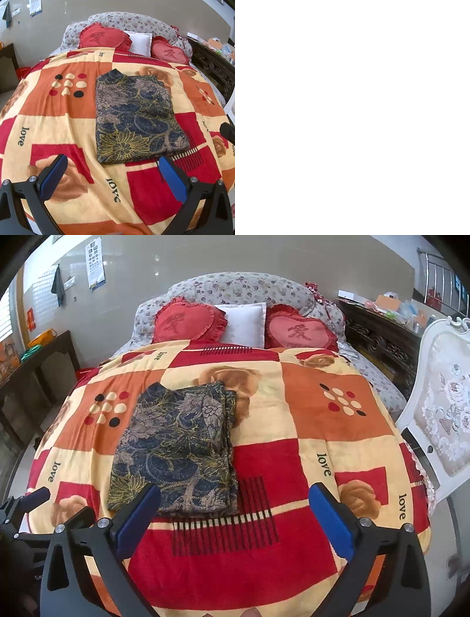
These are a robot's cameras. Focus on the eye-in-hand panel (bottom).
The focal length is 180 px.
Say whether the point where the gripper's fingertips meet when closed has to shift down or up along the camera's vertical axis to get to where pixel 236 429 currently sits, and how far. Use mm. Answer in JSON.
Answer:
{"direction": "up", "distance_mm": 42}

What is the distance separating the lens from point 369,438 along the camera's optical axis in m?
0.348

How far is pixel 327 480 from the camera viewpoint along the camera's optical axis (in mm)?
291

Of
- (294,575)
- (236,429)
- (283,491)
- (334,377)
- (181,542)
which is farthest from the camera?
(334,377)

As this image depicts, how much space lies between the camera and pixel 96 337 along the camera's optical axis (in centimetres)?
108.2

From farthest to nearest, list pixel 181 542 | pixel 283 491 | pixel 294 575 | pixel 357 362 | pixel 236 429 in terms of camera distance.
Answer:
pixel 357 362 → pixel 236 429 → pixel 283 491 → pixel 181 542 → pixel 294 575

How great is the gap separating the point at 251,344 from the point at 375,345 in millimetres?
817

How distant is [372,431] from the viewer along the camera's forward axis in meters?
0.357

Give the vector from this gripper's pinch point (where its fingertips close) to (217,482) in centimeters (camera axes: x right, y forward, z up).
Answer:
(-2.7, 11.3, -3.3)

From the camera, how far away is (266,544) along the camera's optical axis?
21.0cm

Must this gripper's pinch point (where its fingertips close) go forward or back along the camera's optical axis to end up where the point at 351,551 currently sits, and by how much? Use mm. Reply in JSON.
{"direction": "back", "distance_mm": 81}

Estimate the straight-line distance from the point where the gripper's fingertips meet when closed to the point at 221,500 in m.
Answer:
0.111

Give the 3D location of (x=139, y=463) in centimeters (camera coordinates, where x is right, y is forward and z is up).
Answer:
(-15.9, 26.3, -5.1)

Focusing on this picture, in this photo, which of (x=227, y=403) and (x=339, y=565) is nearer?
(x=339, y=565)

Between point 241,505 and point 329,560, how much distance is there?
0.531 ft

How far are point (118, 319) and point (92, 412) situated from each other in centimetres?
122.3

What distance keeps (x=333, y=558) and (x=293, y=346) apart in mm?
879

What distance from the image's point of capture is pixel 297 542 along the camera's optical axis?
0.208 m

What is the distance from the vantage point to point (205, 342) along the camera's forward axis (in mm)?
602

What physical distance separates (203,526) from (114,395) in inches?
15.94

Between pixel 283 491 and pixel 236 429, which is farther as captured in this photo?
pixel 236 429

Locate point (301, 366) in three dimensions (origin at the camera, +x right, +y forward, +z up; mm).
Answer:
(184, 459, 183)

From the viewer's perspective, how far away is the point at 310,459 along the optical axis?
0.319m

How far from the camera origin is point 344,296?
90.3 centimetres

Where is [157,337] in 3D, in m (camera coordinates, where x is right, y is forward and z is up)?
(-0.399, 0.773, 0.484)

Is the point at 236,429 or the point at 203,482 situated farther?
the point at 236,429

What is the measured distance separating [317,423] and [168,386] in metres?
0.360
